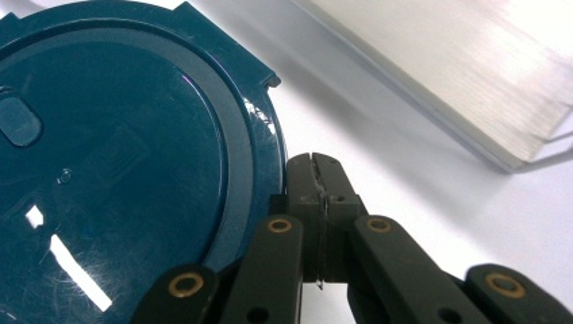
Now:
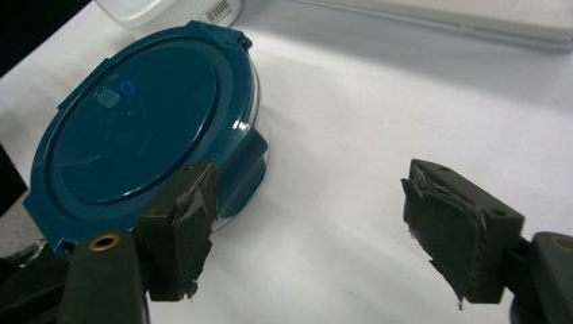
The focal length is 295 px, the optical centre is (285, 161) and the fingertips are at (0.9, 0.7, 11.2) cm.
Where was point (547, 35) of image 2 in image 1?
[500, 155]
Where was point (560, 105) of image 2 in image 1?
[481, 234]
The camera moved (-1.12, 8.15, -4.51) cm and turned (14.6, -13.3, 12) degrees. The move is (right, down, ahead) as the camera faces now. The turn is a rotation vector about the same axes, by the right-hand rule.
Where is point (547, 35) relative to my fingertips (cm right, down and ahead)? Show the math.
Match in image 1: (500, 155)
Lens distortion: small
Without the rotation = (500, 155) rotated by (-14.6, 13.3, -12) degrees = (632, 174)
Shift in y = 174 - 35 = 139 px
Pixels from centre = 174 - 161 = 13 px
Depth = (focal length * move down - pixels from centre * move ahead) / shift = (295 * 8.15 - 13 * (-4.51)) / 139 = (2404.25 - (-58.63)) / 139 = 2462.88 / 139 = 17.7 cm
Right of the camera ~ 15.9 cm
Down from the camera ~ -7.6 cm
From the fingertips = (right, down, depth) - fingertips = (15.9, -7.6, 17.7) - (0.9, 0.7, 11.2) = (15.0, -8.3, 6.5) cm
Would the fingertips close on that exact spot? no
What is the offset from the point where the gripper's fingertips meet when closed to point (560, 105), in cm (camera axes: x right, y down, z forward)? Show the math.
Match in image 1: (481, 234)
Lens distortion: small
Without the rotation = (481, 234) rotated by (-14.6, 13.3, -12) degrees = (654, 282)
Shift in y = 282 - 105 = 177 px
Pixels from centre = 282 - 161 = 121 px
Depth = (focal length * move down - pixels from centre * move ahead) / shift = (295 * 8.15 - 121 * (-4.51)) / 177 = (2404.25 - (-545.71)) / 177 = 2949.96 / 177 = 16.7 cm
Right of the camera = (x - centre x) * depth / focal length = (560 - 285) * 16.7 / 295 = 15.6 cm
Down from the camera = (y - centre y) * depth / focal length = (105 - 161) * 16.7 / 295 = -3.2 cm
From the fingertips = (right, down, depth) - fingertips = (15.6, -3.2, 16.7) - (0.9, 0.7, 11.2) = (14.7, -3.9, 5.5) cm
Would the fingertips close on that exact spot? no
